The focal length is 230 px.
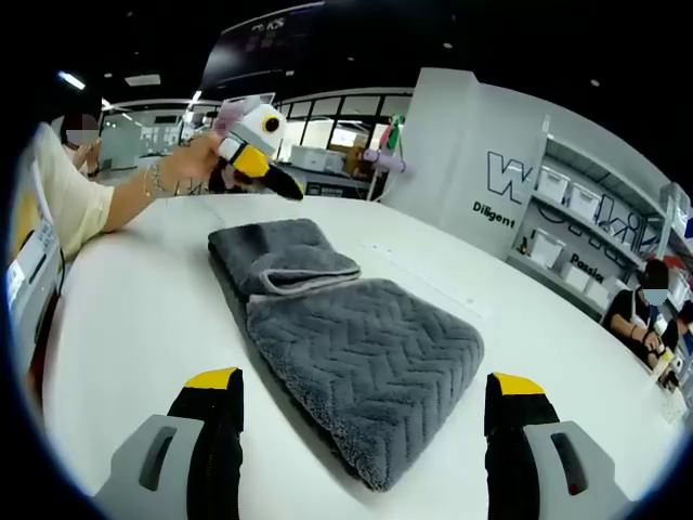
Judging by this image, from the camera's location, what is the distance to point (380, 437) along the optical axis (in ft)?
0.334

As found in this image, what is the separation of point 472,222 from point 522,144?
3.797ft

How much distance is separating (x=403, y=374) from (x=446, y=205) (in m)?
2.692

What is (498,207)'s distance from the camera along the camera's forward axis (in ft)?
7.054

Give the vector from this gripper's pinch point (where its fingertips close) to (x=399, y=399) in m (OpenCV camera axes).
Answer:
(0.014, 0.027, 0.001)

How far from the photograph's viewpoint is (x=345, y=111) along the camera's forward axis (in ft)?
12.221

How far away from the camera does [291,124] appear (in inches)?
183.46

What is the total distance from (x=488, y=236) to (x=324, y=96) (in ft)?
14.484

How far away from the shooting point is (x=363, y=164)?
8.943 ft

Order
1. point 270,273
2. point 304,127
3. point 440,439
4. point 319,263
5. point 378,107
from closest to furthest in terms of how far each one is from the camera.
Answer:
point 440,439 < point 270,273 < point 319,263 < point 378,107 < point 304,127

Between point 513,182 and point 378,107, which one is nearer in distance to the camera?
point 513,182

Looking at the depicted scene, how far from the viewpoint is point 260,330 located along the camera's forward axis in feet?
0.542

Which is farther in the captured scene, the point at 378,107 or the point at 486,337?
the point at 378,107

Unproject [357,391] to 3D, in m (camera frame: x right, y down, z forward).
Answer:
(-0.001, 0.078, 0.133)

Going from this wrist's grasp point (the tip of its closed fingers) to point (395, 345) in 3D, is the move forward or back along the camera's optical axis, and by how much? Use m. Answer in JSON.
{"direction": "forward", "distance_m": 0.054}

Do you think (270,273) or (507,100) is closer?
(270,273)

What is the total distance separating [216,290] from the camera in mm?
226

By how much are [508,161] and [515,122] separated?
1.723 ft

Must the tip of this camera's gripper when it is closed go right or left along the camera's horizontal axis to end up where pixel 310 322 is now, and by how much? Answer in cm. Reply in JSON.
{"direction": "left", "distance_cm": 5.3}

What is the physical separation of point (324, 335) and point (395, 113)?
13.342 feet

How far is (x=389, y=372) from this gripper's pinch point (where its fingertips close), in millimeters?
32

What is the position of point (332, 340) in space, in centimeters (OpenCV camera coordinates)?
(-2.1, 5.5, 17.4)

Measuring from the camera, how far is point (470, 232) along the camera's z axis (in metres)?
2.421

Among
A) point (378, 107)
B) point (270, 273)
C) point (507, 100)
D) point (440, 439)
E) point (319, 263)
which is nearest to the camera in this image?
point (440, 439)

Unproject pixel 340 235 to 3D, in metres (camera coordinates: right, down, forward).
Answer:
(-0.043, -0.079, 0.518)

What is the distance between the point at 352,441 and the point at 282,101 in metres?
6.840

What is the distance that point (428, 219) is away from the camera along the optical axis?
2.660 metres
